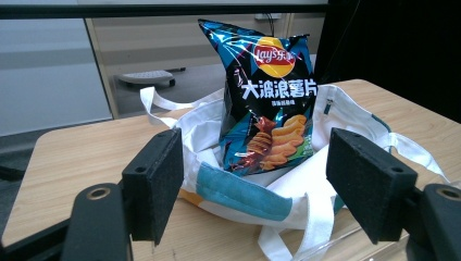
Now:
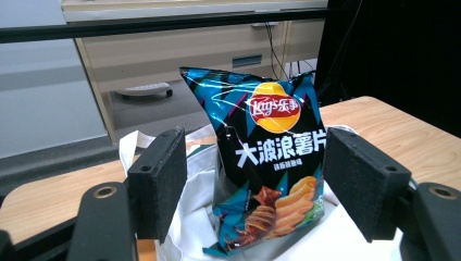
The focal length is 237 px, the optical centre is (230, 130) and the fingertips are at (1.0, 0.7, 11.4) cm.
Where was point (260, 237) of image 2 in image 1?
[258, 161]
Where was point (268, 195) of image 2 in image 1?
[266, 123]
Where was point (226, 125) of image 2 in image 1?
[235, 64]
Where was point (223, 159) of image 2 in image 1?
[231, 92]
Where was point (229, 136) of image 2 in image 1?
[237, 72]
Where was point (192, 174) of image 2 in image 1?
[201, 121]
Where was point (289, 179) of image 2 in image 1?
[284, 115]
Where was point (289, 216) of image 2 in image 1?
[283, 146]
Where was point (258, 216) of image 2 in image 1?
[257, 141]
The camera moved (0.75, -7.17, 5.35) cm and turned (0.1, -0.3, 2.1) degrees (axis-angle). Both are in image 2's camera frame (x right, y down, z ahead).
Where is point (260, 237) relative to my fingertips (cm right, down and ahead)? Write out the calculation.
In image 1: (258, 161)
Lens distortion: small
With the camera's turn undone = (258, 161) rotated by (-0.1, 0.3, -2.1) degrees = (260, 160)
Disparity in y = 160 - 237 = -77 px
Pixels from centre = 160 - 130 = 30 px
Depth = (focal length * move down - pixels from centre * move ahead) / disparity = (237 * (-7.17) - 30 * 5.35) / (-77) = (-1699.29 - 160.5) / (-77) = -1859.79 / (-77) = 24.2 cm
Right of the camera = (x - centre x) * depth / focal length = (260 - 230) * 24.2 / 237 = 3.1 cm
Down from the camera = (y - centre y) * depth / focal length = (237 - 130) * 24.2 / 237 = 10.9 cm
Offset = (right, down, depth) - fingertips = (3.1, 10.9, 24.2) - (1.0, 0.7, 11.4) = (2.1, 10.2, 12.8) cm
Would the fingertips close on that exact spot? no
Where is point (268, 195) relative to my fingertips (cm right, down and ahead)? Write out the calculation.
In image 1: (266, 123)
Lens distortion: small
With the camera's turn undone = (266, 123) rotated by (-0.1, 0.3, -2.1) degrees = (267, 122)
Disparity in y = 122 - 195 = -73 px
Pixels from centre = 122 - 130 = -8 px
Depth = (focal length * move down - pixels from centre * move ahead) / disparity = (237 * (-7.17) - (-8) * 5.35) / (-73) = (-1699.29 - (-42.8)) / (-73) = -1656.49 / (-73) = 22.7 cm
Right of the camera = (x - centre x) * depth / focal length = (268 - 230) * 22.7 / 237 = 3.6 cm
Down from the camera = (y - centre y) * depth / focal length = (195 - 130) * 22.7 / 237 = 6.2 cm
Offset = (right, down, depth) - fingertips = (3.6, 6.2, 22.7) - (1.0, 0.7, 11.4) = (2.6, 5.5, 11.3) cm
Would the fingertips close on that exact spot? no
